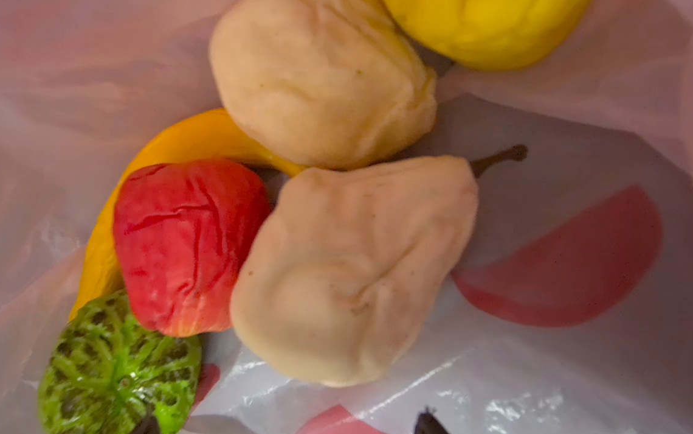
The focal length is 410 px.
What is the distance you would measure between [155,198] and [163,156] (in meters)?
0.032

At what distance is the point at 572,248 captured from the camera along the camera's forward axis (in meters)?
0.150

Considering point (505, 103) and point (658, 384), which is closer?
point (658, 384)

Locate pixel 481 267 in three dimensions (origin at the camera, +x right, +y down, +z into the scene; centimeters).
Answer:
(4.7, 1.7, 16.0)

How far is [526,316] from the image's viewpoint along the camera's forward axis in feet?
0.504

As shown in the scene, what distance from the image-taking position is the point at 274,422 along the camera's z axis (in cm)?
18.9

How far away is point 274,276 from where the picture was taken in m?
0.127

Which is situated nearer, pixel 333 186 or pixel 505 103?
pixel 333 186

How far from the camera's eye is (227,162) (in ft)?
0.544

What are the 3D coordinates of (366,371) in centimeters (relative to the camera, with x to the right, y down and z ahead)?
(0.5, 4.4, 13.0)

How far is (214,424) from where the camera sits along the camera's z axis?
0.660 feet

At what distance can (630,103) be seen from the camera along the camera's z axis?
146mm

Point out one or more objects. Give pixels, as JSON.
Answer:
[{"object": "banana", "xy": [104, 249]}]

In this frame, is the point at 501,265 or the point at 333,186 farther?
the point at 501,265

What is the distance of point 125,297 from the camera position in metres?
0.175

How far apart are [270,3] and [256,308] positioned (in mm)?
94

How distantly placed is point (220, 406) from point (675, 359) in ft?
0.585

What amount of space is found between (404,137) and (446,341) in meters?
0.073
